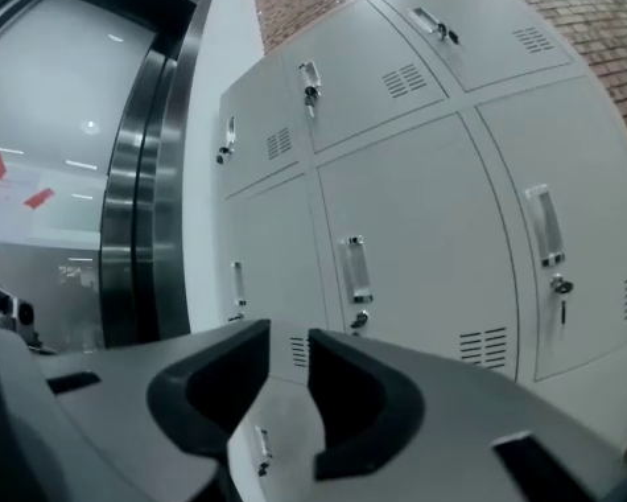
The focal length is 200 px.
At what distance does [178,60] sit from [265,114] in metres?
0.465

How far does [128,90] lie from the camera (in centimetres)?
42.2

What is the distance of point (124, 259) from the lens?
43.5 cm

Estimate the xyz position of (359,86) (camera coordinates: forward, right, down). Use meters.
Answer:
(0.304, 0.097, -0.311)

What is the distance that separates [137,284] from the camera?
0.456 m

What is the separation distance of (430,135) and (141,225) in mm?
728

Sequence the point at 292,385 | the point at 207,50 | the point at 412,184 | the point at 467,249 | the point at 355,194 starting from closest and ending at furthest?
the point at 467,249
the point at 412,184
the point at 355,194
the point at 292,385
the point at 207,50

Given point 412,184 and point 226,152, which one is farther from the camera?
point 226,152

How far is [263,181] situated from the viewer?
1.395 feet

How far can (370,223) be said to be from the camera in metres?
0.310

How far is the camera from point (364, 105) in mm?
302

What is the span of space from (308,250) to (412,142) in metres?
0.255

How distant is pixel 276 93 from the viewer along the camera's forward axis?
40.9cm

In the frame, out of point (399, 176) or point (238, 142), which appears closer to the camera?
point (399, 176)

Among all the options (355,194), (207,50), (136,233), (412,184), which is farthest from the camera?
(207,50)

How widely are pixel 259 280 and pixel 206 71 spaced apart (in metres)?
0.849

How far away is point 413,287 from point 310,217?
0.208 metres

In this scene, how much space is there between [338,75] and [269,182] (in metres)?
0.280

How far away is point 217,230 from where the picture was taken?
0.513 m

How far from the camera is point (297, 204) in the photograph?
0.377 metres

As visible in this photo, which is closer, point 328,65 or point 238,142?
point 328,65

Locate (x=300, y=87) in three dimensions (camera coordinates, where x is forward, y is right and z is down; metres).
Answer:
(0.371, -0.024, -0.378)

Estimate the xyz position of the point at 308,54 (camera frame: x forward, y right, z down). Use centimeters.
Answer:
(35.7, -0.1, -48.6)
